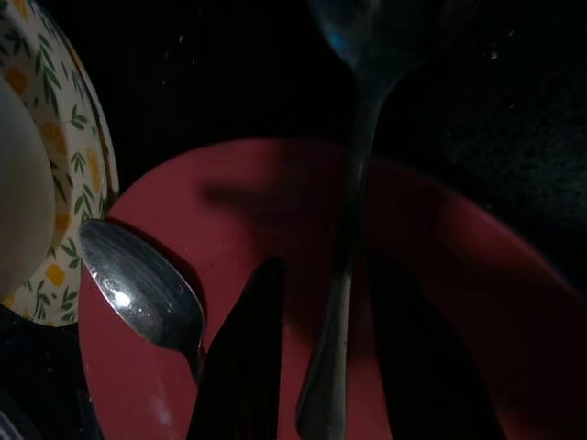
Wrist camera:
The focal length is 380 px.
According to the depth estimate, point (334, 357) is 10.9 centimeters from the camera.
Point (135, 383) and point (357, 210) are 15.5 centimeters apart.
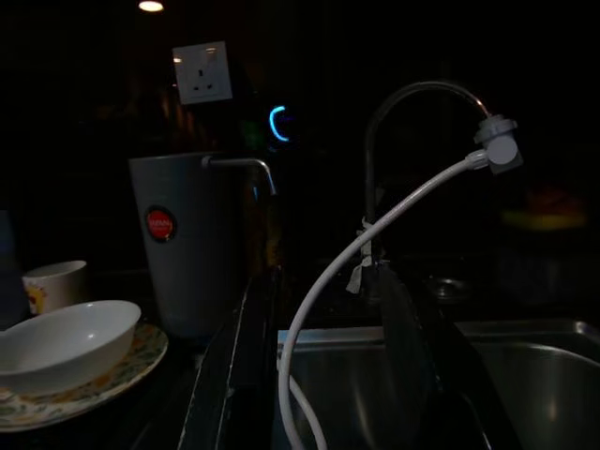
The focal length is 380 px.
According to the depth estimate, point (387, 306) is 9.9 centimeters from the camera.
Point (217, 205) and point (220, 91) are 19.3 centimeters apart.
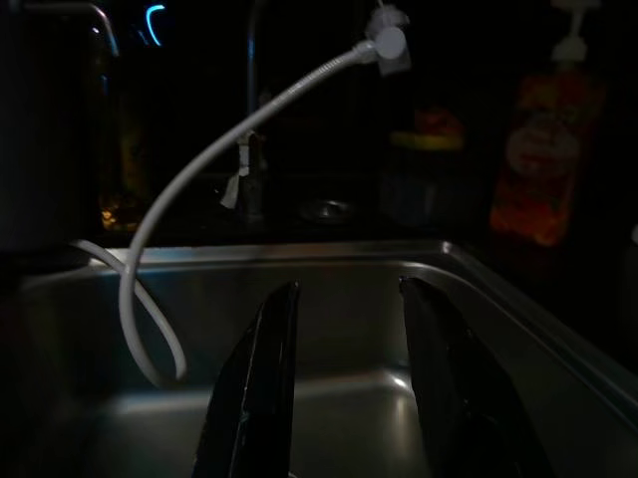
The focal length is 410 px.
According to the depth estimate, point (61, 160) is 41.7 centimeters from the camera.
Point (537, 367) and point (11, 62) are 55.5 centimeters apart.
